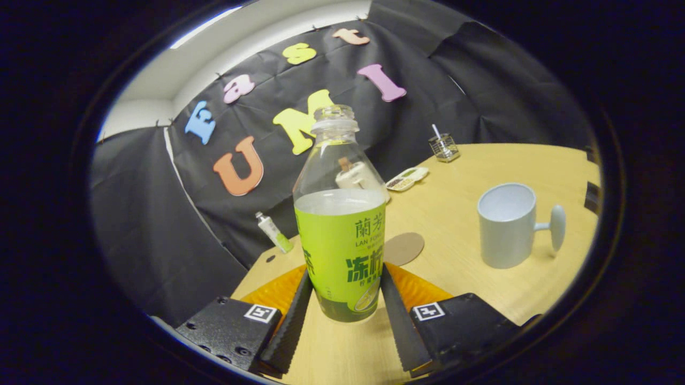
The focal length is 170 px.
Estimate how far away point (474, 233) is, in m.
0.234
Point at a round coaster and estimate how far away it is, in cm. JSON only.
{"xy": [403, 246], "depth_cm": 32.4}
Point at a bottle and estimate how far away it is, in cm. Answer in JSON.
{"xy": [339, 206], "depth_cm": 9.7}
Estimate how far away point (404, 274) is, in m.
0.116
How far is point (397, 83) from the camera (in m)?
0.689
